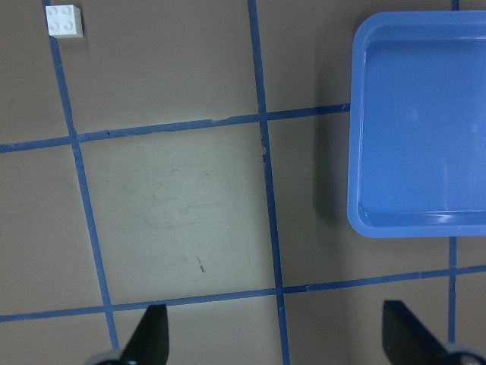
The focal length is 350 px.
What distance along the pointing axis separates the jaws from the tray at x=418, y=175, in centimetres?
Looks like 30.4 centimetres.
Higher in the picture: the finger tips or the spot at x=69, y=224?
In the picture, the spot at x=69, y=224 appears higher than the finger tips.
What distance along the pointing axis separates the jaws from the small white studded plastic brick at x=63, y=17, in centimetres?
Looks like 26.7 centimetres.
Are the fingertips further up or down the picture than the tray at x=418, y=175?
The fingertips are further down in the picture.
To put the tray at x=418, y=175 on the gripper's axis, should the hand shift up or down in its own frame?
To aim directly at the tray at x=418, y=175, the end effector must shift, in its own frame, up.
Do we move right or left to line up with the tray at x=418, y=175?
I'm going with right.
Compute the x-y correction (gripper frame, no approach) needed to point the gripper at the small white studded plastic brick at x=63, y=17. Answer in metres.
The gripper should go 0.223 metres left and 0.220 metres up.
